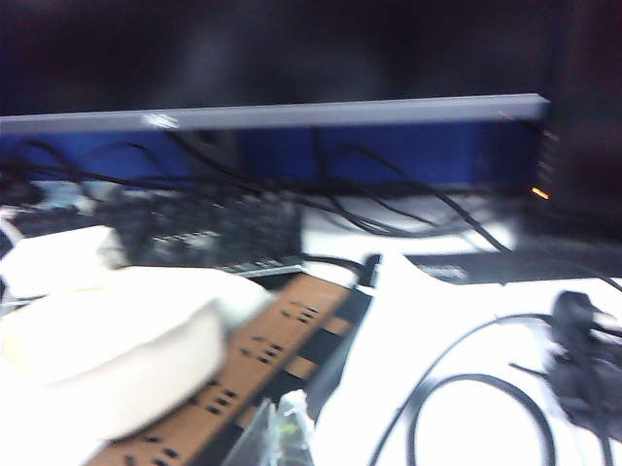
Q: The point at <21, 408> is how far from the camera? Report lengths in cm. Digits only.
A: 29.7
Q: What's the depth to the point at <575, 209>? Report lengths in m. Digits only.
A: 0.384
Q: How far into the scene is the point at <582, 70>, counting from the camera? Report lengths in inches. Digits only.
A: 12.7
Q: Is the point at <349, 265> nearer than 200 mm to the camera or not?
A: no
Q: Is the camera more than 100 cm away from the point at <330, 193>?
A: no
